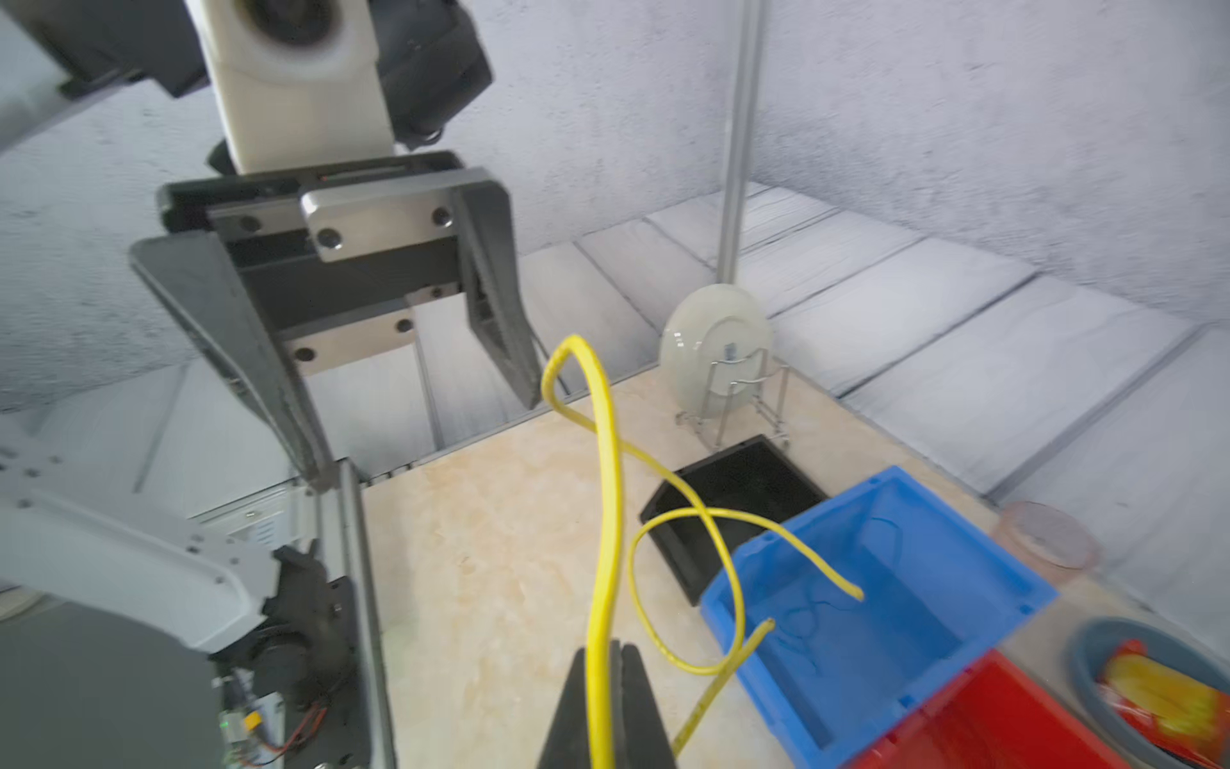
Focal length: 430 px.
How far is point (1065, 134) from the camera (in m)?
0.387
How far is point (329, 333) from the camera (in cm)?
16.4
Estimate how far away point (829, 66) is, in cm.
54.1
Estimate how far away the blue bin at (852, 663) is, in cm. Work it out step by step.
Physical span ≈ 24.8 cm
Opposite edges: (747, 691), (965, 519)
Apparent span = sqrt((965 - 747)^2 + (691 - 519)^2) = 278 px
Distance from the camera = focal length * physical span / apparent span = 430 * 24.8 / 278 = 38.4 cm
